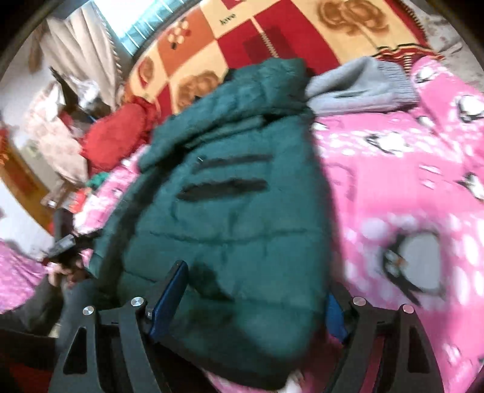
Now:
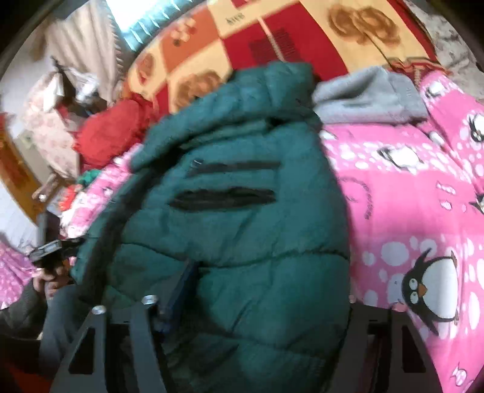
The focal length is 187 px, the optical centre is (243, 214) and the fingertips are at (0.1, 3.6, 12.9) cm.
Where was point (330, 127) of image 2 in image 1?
[322, 119]
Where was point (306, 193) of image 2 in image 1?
[294, 180]
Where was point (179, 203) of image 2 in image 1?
[186, 196]
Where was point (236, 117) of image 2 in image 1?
[234, 115]
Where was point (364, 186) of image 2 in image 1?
[349, 171]
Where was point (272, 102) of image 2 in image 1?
[266, 99]
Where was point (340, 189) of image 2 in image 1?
[326, 175]
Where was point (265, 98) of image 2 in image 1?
[259, 95]
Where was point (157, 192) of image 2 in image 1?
[165, 188]
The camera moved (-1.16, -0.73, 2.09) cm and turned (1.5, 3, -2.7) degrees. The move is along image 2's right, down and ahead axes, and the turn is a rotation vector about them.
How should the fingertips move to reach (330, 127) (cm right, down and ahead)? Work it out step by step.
Match in image 1: (322, 119)
Lens distortion: large, but it mostly cancels out here
With the camera's turn undone = (322, 119) rotated by (-1.5, -3, 2.7) degrees = (314, 130)
Shift in x = 314 − 330 = -16 px
Pixels from centre = 314 − 243 = 71 px
Depth = (focal length × move right − pixels from centre × move ahead) / shift = (187 × (-1.16) − 71 × 2.09) / (-16) = (-216.92 − 148.39) / (-16) = -365.31 / (-16) = 22.8 cm
Right of the camera ≈ 12.6 cm
Down from the camera ≈ -12.6 cm
Offset = (right, down, depth) − fingertips = (12.6, -12.6, 22.8) − (0.1, 3.6, 12.9) = (12.5, -16.2, 9.9) cm
Is that point where the fingertips would close? no
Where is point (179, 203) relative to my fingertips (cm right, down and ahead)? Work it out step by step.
Match in image 1: (186, 196)
Lens distortion: small
With the camera's turn undone = (186, 196) rotated by (-1.5, -3, 2.7) degrees = (176, 198)
Shift in y = 198 − 203 = -5 px, too small to triangulate
Depth ≈ 17.1 cm
Right of the camera ≈ -6.1 cm
Down from the camera ≈ -1.1 cm
Offset = (right, down, depth) − fingertips = (-6.1, -1.1, 17.1) − (0.1, 3.6, 12.9) = (-6.2, -4.7, 4.2) cm
Is that point where the fingertips would close? no
